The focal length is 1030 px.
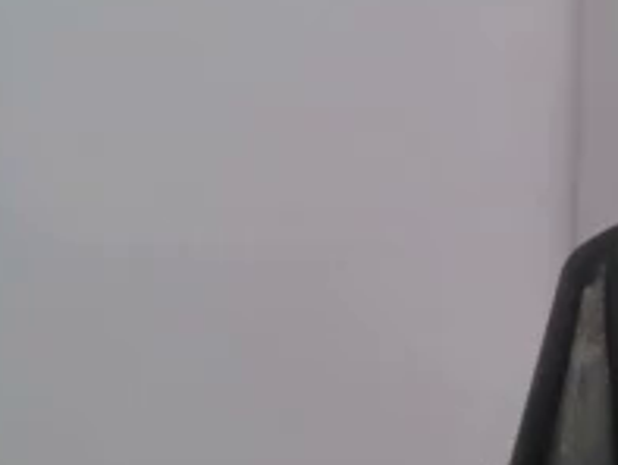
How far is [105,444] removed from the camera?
30.62 inches

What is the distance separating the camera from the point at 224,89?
1.960 feet

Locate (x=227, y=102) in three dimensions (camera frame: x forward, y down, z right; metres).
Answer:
(0.601, -0.071, -0.042)

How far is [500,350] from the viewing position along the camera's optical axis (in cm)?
67.8

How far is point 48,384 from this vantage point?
0.75 m

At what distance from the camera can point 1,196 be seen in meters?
0.66

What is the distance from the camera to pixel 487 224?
620 mm

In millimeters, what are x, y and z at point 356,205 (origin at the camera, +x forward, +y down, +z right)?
(627, -16, 29)

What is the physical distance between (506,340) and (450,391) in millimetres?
62

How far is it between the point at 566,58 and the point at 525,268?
0.15 m

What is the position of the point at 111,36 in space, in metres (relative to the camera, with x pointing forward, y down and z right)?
(0.589, -0.103, -0.101)

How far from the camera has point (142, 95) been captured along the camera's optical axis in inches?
23.84

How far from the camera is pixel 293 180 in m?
0.62

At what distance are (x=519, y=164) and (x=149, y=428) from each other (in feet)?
1.12

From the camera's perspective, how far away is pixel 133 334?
71.1 centimetres

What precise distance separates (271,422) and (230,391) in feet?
0.13
